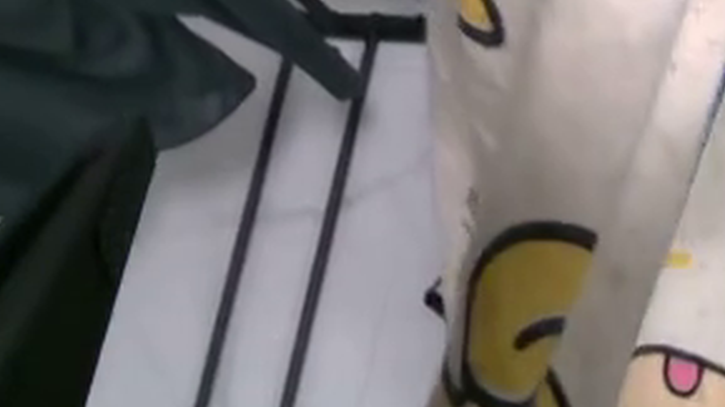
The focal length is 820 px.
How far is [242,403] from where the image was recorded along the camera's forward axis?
4.026 feet

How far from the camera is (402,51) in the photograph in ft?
4.097

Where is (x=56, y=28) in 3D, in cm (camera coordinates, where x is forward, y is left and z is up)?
(73.0, 27.3, 15.7)

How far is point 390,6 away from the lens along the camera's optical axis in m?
1.256

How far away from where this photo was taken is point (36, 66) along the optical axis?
769 mm

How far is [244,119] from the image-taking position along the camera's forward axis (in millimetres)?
1333

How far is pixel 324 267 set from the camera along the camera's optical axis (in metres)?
1.220

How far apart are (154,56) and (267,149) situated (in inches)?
18.58

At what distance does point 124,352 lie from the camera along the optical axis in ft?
4.350

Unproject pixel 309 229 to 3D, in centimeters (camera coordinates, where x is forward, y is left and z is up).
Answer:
(124.6, 7.7, -3.9)

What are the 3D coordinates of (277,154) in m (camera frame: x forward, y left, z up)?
(1.297, 0.132, 0.078)

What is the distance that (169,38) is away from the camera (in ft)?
2.717

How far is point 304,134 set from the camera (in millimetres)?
1285
